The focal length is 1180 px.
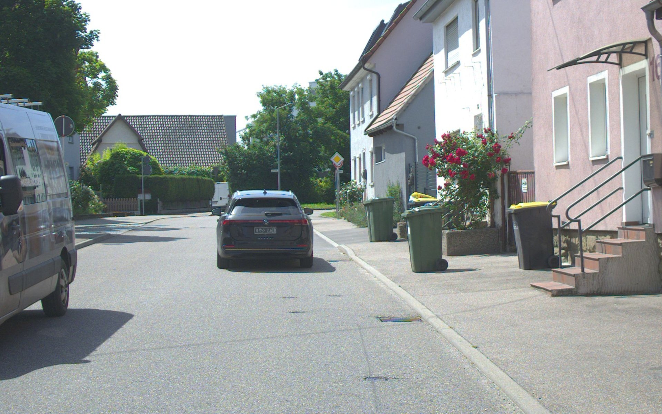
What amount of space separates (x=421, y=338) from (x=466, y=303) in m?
2.84

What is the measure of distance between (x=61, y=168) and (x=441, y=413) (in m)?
7.17

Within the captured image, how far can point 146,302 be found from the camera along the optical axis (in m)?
15.5

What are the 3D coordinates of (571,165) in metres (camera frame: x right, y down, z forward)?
(3.83, -0.59, 18.66)

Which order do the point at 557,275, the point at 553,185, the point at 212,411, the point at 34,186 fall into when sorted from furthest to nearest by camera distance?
1. the point at 553,185
2. the point at 557,275
3. the point at 34,186
4. the point at 212,411

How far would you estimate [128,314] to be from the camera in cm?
1419

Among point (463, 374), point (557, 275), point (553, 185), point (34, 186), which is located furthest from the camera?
point (553, 185)

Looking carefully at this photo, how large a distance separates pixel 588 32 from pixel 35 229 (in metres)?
9.25

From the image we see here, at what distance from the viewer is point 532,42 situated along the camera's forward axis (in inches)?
923

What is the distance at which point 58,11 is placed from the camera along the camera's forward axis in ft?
123

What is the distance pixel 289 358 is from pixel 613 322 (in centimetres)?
385

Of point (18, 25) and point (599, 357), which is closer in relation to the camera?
point (599, 357)

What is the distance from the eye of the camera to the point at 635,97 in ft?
51.3

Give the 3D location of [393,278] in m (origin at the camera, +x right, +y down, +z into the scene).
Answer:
(1.04, 1.21, 18.94)

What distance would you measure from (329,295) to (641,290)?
4276 mm

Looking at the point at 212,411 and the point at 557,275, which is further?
the point at 557,275

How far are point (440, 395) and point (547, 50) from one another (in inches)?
475

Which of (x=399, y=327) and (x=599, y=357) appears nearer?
(x=599, y=357)

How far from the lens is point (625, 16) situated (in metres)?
15.9

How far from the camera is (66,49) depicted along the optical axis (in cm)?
3894

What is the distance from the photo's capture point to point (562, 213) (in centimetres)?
1920

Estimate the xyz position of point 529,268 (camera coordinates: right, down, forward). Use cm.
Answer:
(319, 104, 1877)

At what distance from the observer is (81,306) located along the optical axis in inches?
567
